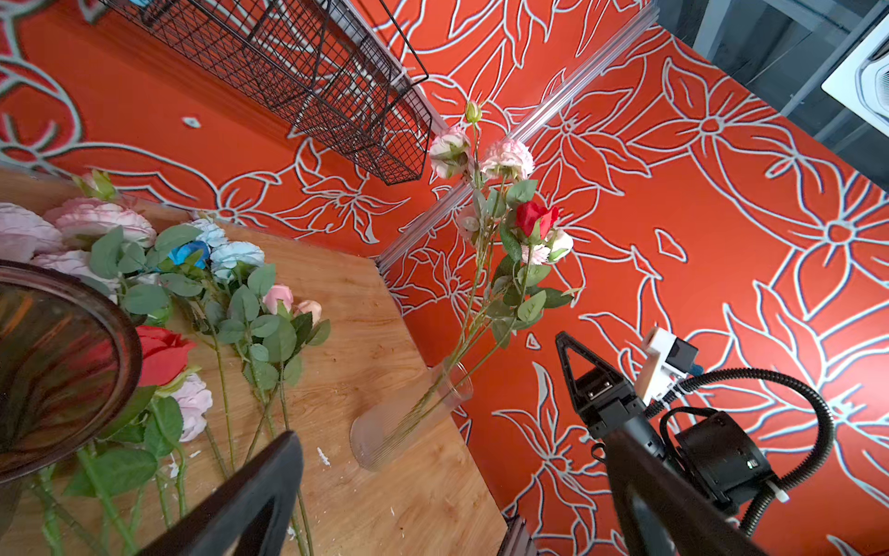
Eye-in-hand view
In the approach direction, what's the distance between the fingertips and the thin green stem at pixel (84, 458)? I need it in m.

0.10 m.

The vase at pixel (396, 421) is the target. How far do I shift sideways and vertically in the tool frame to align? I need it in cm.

Left 8 cm, down 32 cm.

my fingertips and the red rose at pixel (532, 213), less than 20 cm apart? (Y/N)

N.

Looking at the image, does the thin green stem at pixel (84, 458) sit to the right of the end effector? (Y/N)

N.

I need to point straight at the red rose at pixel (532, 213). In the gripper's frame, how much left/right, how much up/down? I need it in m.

Right 0.12 m, down 0.04 m.

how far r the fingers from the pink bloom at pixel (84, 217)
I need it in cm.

44 cm.

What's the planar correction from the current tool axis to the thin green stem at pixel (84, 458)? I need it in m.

Left 0.28 m, down 0.14 m.

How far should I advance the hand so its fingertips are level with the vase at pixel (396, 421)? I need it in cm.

27 cm.

